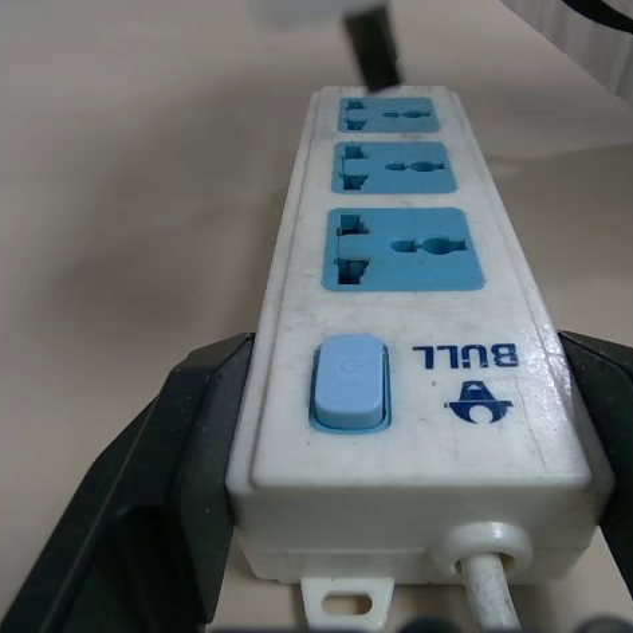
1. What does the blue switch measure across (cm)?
The span of the blue switch from edge to edge is 1.1 centimeters.
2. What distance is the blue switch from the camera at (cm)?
The distance between the lens and the blue switch is 8.2 centimeters.
